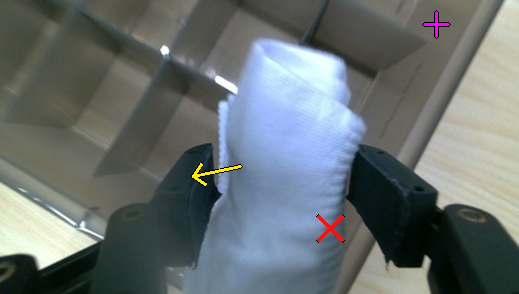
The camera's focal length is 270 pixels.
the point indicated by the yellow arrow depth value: 3.0 inches.
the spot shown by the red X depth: 3.3 inches.
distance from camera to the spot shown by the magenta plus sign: 5.5 inches.
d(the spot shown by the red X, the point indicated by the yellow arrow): 1.8 inches.
